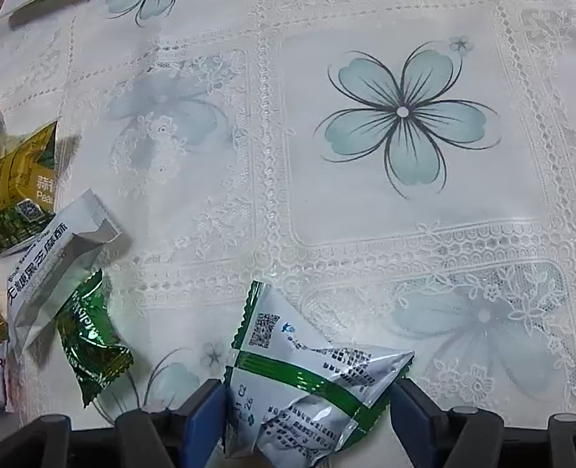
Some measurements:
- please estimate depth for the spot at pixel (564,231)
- The z-distance from the camera to the spot at pixel (564,231) is 0.169 meters.
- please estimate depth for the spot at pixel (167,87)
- The z-distance from the camera to the spot at pixel (167,87) is 0.229 meters.
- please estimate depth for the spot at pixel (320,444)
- The z-distance from the camera to the spot at pixel (320,444) is 0.126 meters.
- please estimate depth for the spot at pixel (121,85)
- The z-distance from the camera to the spot at pixel (121,85) is 0.238 meters.
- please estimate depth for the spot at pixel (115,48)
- The z-distance from the camera to the spot at pixel (115,48) is 0.249 meters.
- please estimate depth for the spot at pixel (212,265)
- The z-distance from the camera to the spot at pixel (212,265) is 0.194 meters.
